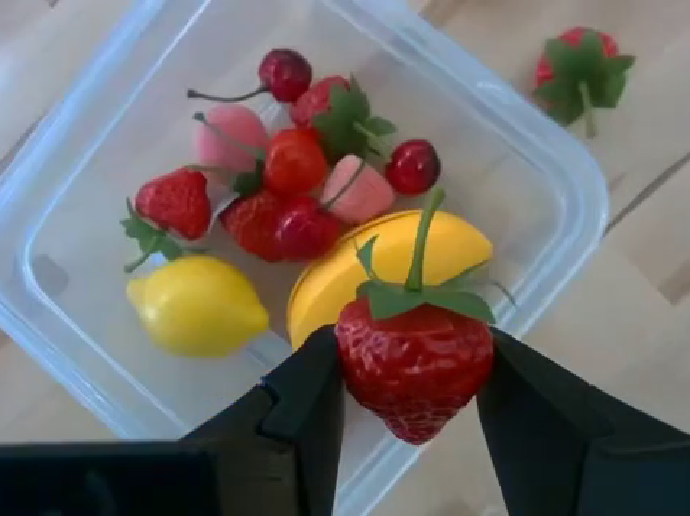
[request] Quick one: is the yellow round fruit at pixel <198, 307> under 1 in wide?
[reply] No.
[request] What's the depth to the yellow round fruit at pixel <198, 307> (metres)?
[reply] About 0.194 m.
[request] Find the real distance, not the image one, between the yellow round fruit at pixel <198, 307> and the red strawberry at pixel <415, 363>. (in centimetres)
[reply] About 13.4 cm.
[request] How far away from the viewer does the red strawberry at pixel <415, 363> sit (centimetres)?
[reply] About 8.5 cm.
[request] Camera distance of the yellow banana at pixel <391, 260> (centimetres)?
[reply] About 18.4 cm.
